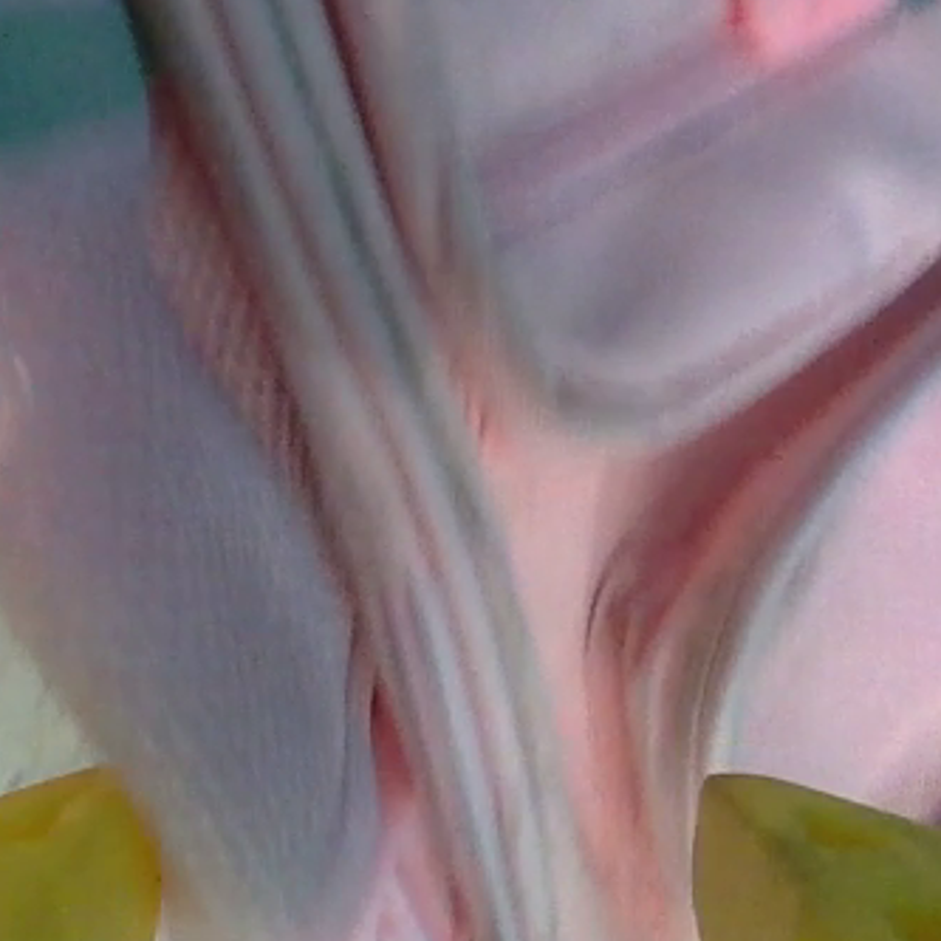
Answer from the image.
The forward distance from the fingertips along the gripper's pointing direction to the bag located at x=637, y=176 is 0.068 metres.
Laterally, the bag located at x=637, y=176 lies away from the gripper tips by 0.026 metres to the right.
